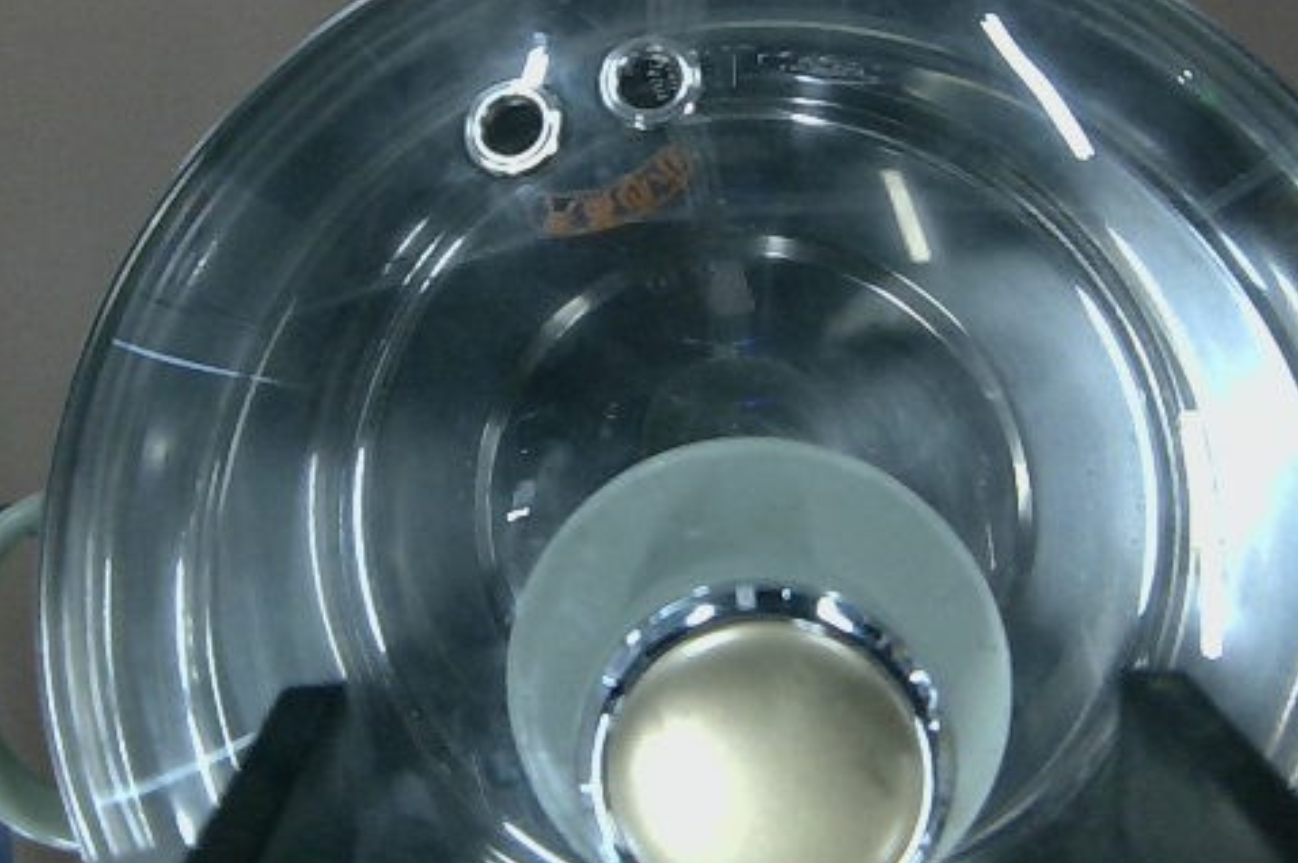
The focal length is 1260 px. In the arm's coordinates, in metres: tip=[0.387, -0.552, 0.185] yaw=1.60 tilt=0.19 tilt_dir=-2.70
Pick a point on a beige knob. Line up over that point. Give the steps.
Beige knob: at (767, 763)
Where the gripper would land: (723, 704)
Offset right in the image ≈ 0.005 m
Offset up in the image ≈ -0.003 m
Image right, in the arm's axes = (cos(yaw), sin(yaw)) = (cos(1.60), sin(1.60)) = (-0.029, 1.000)
Image up, in the arm's axes = (-sin(yaw), cos(yaw)) = (-1.000, -0.029)
Move = offset right · image right + offset up · image up = 0.005 · (-0.029, 1.000) + (-0.003) · (-1.000, -0.029) = (0.003, 0.005) m
Goal = tip + move = (0.387, -0.552) + (0.003, 0.005) = (0.390, -0.547) m
Distance to move = √(0.003² + 0.005²) = 0.006 m
Lined up before moving (within 0.02 m)? 0.006 < 0.02, so yes
